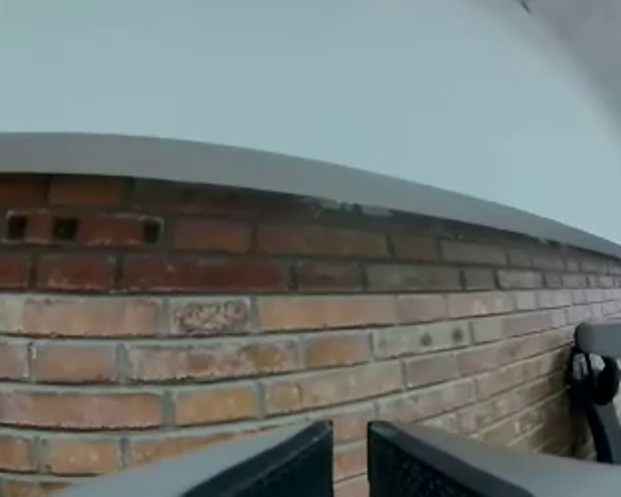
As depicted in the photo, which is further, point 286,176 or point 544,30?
point 544,30

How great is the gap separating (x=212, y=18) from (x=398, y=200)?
1.254 ft

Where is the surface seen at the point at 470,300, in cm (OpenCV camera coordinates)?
(33.6, 10.7, 57.2)

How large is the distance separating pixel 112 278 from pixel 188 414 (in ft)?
0.661

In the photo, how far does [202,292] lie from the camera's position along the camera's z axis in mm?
403

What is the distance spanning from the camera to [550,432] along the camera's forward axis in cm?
55.8

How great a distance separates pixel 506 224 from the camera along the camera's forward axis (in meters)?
0.580

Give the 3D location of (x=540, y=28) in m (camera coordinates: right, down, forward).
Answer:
(1.138, -1.190, 1.118)

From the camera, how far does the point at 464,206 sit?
493 millimetres

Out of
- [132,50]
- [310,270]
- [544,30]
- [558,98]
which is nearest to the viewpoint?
[132,50]

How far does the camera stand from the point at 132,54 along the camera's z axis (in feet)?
1.012

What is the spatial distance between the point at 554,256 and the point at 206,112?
994mm

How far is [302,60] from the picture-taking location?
1.297 feet

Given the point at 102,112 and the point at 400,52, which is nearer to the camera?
the point at 102,112

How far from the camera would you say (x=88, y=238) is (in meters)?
0.369

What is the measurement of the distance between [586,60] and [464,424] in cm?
268.9

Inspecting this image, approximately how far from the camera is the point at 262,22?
390 mm

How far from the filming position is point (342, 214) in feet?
1.698

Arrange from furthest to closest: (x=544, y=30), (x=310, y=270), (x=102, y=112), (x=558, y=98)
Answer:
(x=544, y=30)
(x=558, y=98)
(x=310, y=270)
(x=102, y=112)

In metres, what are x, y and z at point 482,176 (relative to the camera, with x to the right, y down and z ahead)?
(0.300, -0.133, 0.477)

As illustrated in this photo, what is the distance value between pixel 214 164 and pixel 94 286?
0.221m

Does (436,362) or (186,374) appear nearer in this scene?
(186,374)

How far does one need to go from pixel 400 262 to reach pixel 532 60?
1.005 m
